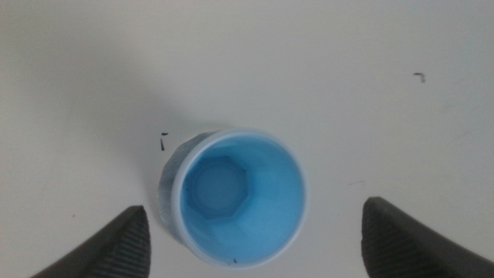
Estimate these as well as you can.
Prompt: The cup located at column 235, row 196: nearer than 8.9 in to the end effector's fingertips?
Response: Yes

